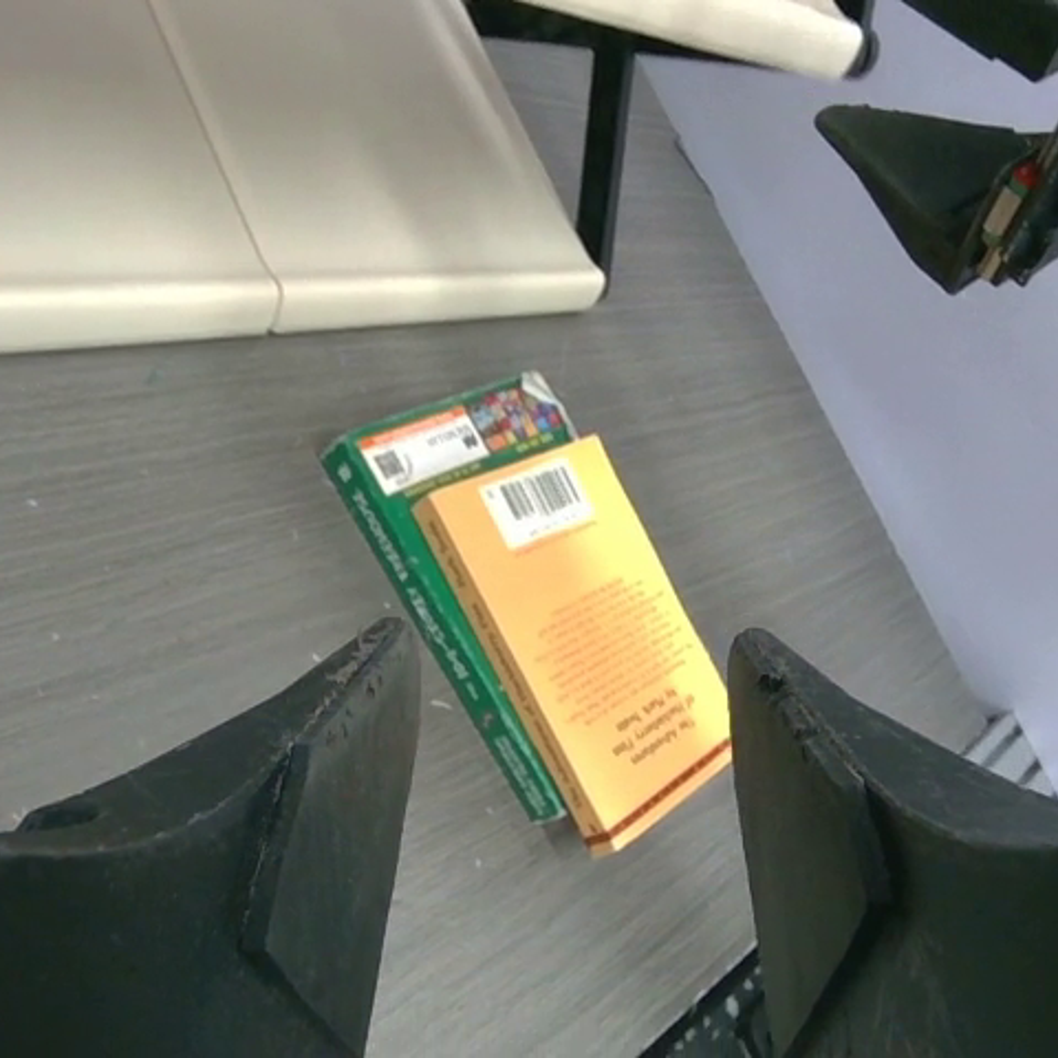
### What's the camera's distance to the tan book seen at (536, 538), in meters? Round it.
It's about 0.44 meters away.

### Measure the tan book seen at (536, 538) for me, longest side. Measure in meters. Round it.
I make the tan book seen at (536, 538) about 0.17 meters.

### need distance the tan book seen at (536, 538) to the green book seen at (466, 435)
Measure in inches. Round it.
approx 3 inches

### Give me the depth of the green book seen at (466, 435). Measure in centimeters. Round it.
47 centimeters from the camera.

